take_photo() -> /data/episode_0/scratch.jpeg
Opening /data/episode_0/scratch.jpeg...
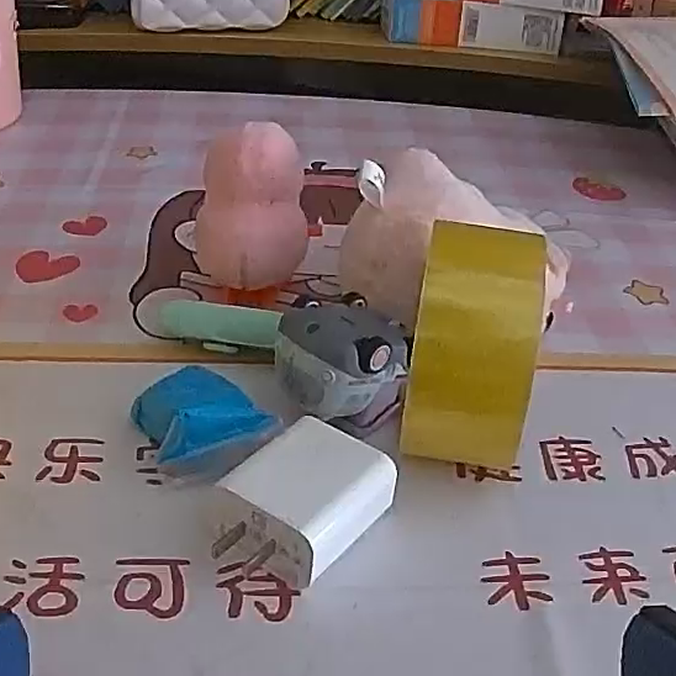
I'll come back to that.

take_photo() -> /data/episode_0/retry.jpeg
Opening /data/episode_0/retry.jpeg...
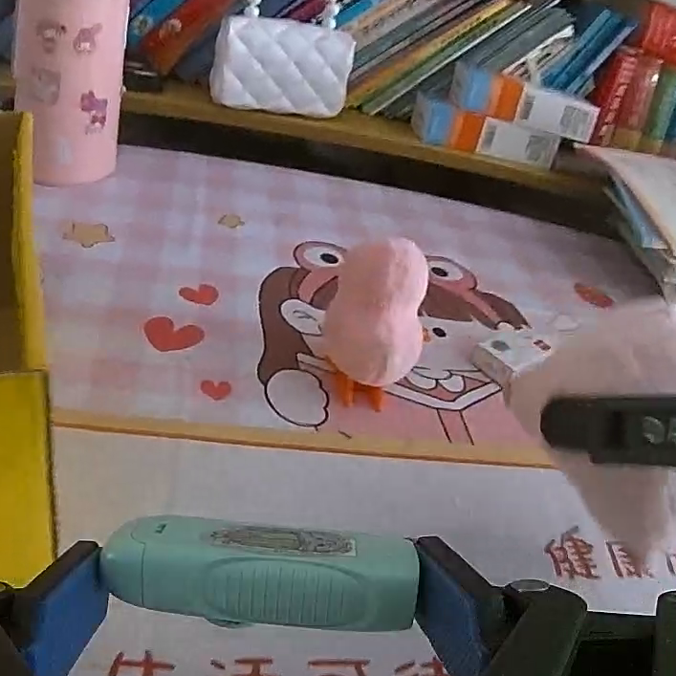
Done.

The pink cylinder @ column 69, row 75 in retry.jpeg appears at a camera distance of 0.479 m.
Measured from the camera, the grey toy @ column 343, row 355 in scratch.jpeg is 0.335 m away.
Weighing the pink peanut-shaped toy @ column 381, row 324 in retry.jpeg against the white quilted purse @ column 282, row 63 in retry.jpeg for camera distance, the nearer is the pink peanut-shaped toy.
